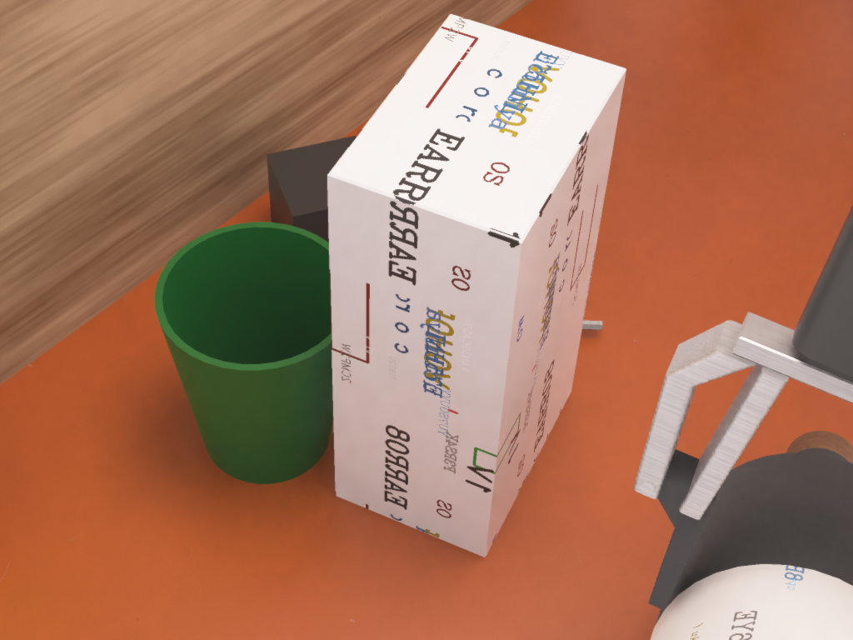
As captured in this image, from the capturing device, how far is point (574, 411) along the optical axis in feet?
2.10

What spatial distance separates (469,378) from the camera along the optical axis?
0.51m

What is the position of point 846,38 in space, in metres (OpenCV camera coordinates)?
(0.238, -0.159, 0.825)

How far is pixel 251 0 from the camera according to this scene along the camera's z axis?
63.9 centimetres

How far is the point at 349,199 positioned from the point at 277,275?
0.438 ft

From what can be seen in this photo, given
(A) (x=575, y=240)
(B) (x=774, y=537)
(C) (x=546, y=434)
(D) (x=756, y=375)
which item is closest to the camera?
(D) (x=756, y=375)

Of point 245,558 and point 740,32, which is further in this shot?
point 740,32

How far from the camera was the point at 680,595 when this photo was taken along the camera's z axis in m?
0.46

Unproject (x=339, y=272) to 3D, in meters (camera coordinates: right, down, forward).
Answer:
(-0.030, -0.017, 0.503)

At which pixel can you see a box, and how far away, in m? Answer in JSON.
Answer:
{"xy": [464, 274], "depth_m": 0.475}

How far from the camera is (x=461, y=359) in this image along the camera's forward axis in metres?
0.51

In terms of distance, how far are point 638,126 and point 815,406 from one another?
7.70 inches

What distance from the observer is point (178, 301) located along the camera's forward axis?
0.58 meters

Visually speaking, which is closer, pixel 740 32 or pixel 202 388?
pixel 202 388

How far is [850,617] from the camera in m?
0.43

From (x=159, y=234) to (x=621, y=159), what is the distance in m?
0.24

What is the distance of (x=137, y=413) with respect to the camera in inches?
24.91

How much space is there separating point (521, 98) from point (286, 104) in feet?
0.75
